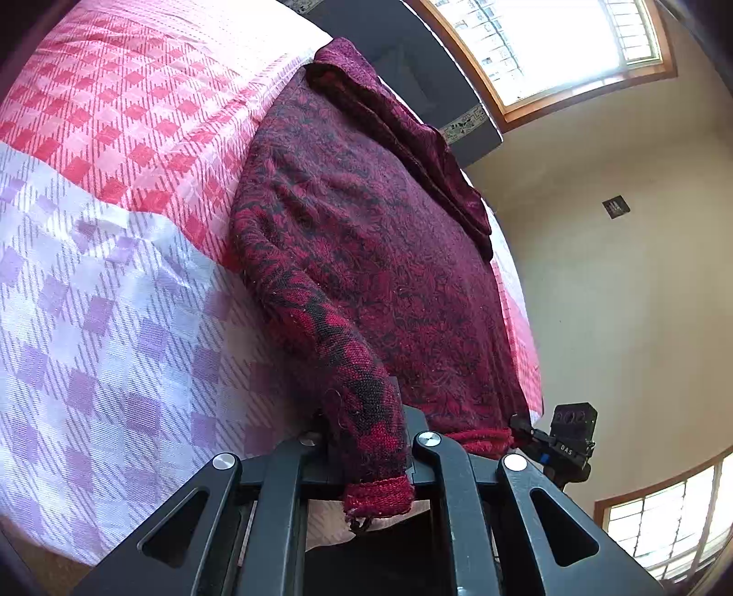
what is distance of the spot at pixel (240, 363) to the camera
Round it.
0.11 m

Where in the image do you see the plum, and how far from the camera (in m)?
not in view

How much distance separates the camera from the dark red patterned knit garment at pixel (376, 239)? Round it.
0.20 m

